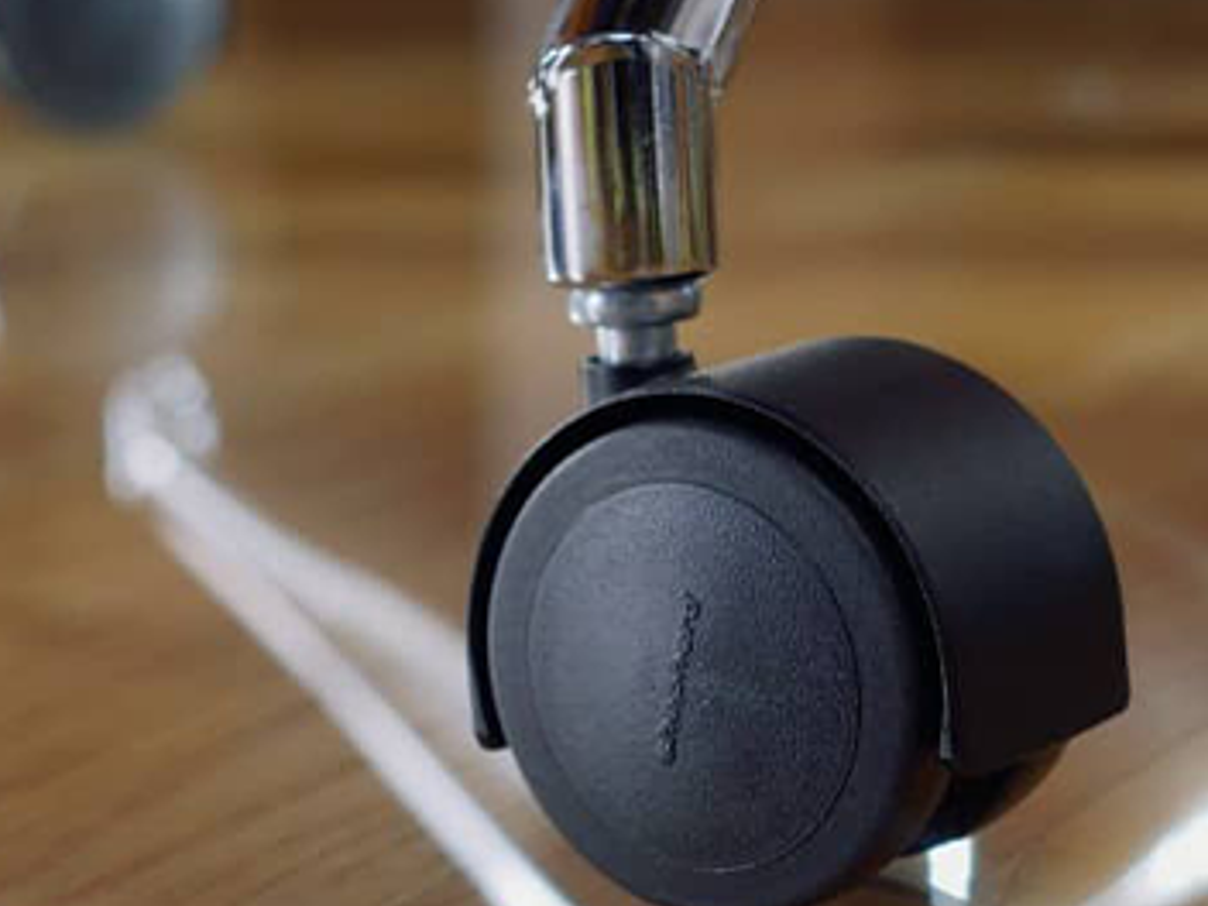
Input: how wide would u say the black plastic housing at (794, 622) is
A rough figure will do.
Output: Approx. 5 cm
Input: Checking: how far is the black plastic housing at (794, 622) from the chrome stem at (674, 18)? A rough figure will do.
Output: Approx. 7 cm
